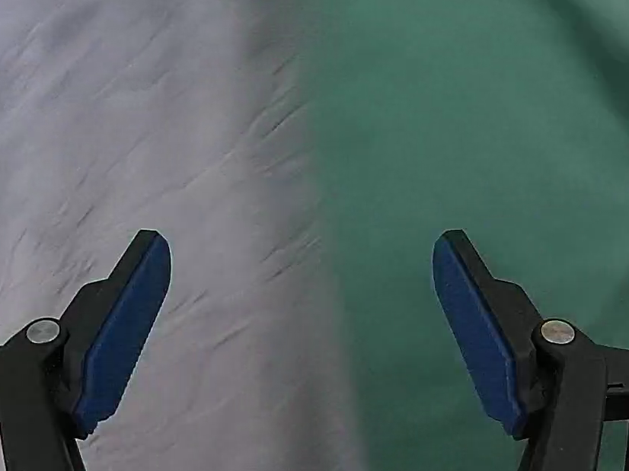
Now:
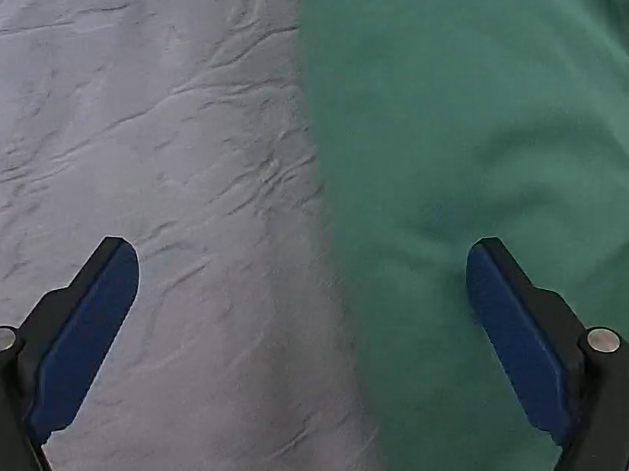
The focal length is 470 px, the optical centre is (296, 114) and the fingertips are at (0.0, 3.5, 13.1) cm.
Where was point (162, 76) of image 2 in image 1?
[201, 149]
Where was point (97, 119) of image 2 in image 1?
[138, 192]
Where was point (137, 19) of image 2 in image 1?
[173, 91]
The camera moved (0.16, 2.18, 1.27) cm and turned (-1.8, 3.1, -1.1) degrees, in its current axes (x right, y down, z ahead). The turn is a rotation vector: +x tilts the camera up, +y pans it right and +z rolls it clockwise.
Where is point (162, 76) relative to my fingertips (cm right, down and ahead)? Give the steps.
In image 1: (201, 149)
Lens distortion: small
Corrected for the turn = (201, 149) rotated by (1.8, -3.1, 1.1) degrees = (174, 132)
Parallax in y = 132 - 76 = 56 px
Pixels from centre = 132 - 114 = 18 px
Depth = (focal length * move down - pixels from centre * move ahead) / parallax = (470 * 2.18 - 18 * 1.27) / 56 = (1024.6 - 22.86) / 56 = 1001.74 / 56 = 17.9 cm
Right of the camera = (x - centre x) * depth / focal length = (162 - 296) * 17.9 / 470 = -5.1 cm
Down from the camera = (y - centre y) * depth / focal length = (76 - 114) * 17.9 / 470 = -1.4 cm
From the fingertips = (right, down, depth) - fingertips = (-5.1, -1.4, 17.9) - (0.0, 3.5, 13.1) = (-5.1, -4.9, 4.8) cm
Between the fingers? no
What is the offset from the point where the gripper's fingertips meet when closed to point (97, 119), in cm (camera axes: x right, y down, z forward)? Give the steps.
In image 1: (138, 192)
Lens distortion: large, but it has little effect on this depth
Corrected for the turn = (138, 192) rotated by (1.8, -3.1, 1.1) degrees = (109, 175)
Parallax in y = 175 - 119 = 56 px
Pixels from centre = 175 - 114 = 61 px
Depth = (focal length * move down - pixels from centre * move ahead) / parallax = (470 * 2.18 - 61 * 1.27) / 56 = (1024.6 - 77.47) / 56 = 947.13 / 56 = 16.9 cm
Right of the camera ~ -7.6 cm
Down from the camera ~ 0.2 cm
From the fingertips = (right, down, depth) - fingertips = (-7.6, 0.2, 16.9) - (0.0, 3.5, 13.1) = (-7.6, -3.3, 3.8) cm
Between the fingers? no
